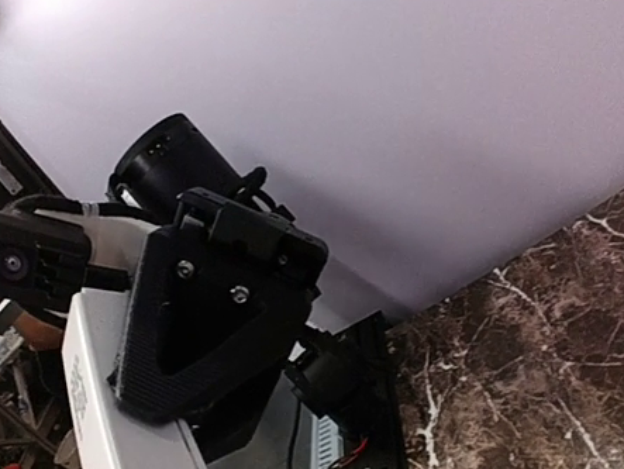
* **the spot at x=358, y=392 depth from viewpoint (centimeters):** 53.6
* **sensor-to-spot at x=621, y=221 distance (centimeters):** 56.4
* **the spot at x=299, y=68 depth from viewpoint (centimeters):** 59.8
* **3D dist the spot at x=621, y=221 to the spot at x=13, y=219 (centimeters):** 66.9
* **closer to camera (the spot at x=545, y=66 vs the spot at x=451, y=285):** spot at x=545, y=66
* **camera-nearest of the spot at x=21, y=14 and the spot at x=13, y=219:** spot at x=13, y=219
